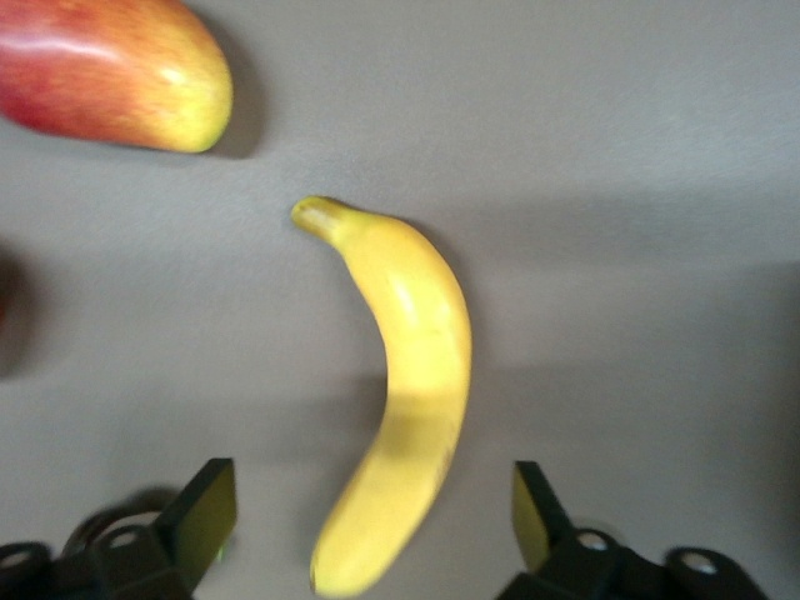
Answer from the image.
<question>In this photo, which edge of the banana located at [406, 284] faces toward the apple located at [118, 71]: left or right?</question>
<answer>left</answer>
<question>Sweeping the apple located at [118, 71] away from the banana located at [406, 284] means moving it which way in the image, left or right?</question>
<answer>left</answer>
